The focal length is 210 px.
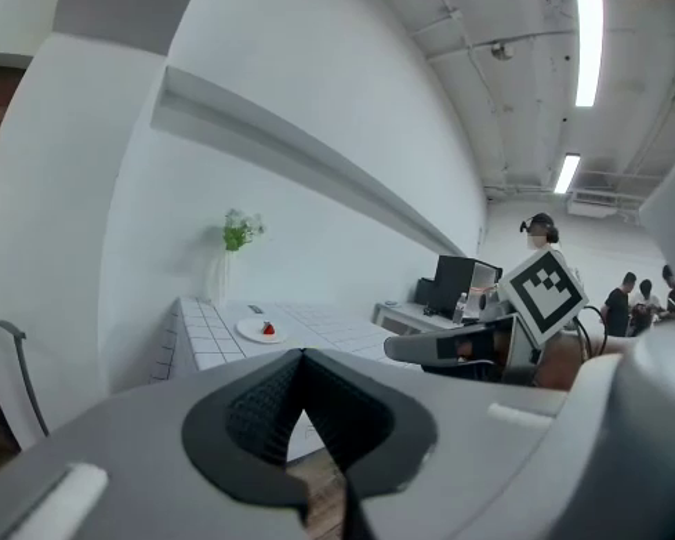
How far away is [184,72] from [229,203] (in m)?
0.480

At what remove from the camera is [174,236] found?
0.583 m

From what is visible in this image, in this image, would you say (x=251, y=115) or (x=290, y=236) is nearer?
(x=251, y=115)

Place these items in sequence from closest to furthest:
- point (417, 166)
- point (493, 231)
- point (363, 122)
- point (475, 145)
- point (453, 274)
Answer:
point (363, 122) < point (417, 166) < point (453, 274) < point (475, 145) < point (493, 231)

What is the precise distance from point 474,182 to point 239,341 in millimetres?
3835

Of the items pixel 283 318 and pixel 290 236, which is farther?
pixel 290 236

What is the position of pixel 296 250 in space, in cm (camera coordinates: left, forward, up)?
(19.7, 97.2, 9.2)

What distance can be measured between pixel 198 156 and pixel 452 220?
2.388 metres

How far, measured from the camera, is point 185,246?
617mm

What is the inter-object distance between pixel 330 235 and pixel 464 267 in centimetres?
113.9

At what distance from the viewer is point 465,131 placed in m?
2.451

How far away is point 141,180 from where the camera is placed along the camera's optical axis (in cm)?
45.7

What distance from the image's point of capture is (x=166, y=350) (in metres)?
0.602

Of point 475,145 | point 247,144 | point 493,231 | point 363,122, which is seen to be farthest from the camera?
point 493,231

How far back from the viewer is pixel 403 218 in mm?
1670

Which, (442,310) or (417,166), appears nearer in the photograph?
(417,166)

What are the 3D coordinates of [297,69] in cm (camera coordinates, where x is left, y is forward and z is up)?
(13.1, 59.5, 78.4)

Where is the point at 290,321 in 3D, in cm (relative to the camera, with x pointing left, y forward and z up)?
(17.5, 77.1, -19.7)

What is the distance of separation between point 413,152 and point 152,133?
1.527 m

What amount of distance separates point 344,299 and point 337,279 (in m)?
0.160

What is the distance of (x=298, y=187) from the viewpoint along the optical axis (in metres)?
0.905

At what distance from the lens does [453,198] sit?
2.133 m

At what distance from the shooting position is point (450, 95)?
6.193 feet
